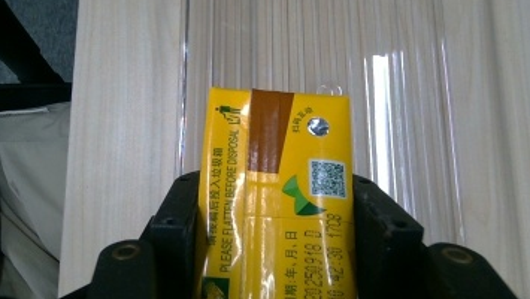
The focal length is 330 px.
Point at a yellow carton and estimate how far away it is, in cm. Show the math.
Pixel: (275, 290)
Edge pixels: (200, 212), (351, 218)
Apparent size = √((351 − 200)² + (218 − 212)²) = 151 px
Real size ≈ 3.3 cm
Distance = focal length × real size ÷ apparent size = 330 × 3.3 ÷ 151 = 7.2 cm
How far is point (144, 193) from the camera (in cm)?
20.0
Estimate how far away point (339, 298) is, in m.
0.07
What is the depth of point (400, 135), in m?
0.20
